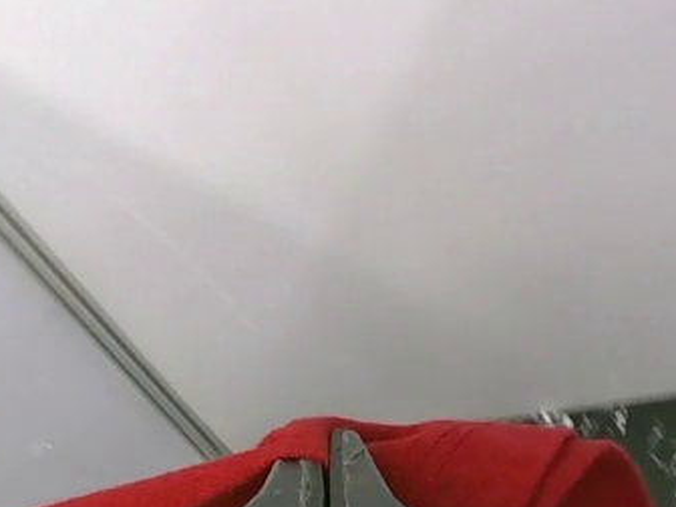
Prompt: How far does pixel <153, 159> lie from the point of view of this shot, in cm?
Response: 90.2

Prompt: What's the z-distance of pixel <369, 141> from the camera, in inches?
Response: 31.4

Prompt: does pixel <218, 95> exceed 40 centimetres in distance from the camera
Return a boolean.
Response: true

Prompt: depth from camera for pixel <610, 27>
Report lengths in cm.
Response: 66.2

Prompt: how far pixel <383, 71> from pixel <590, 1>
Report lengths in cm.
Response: 18.9

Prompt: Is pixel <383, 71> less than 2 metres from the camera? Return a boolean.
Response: true

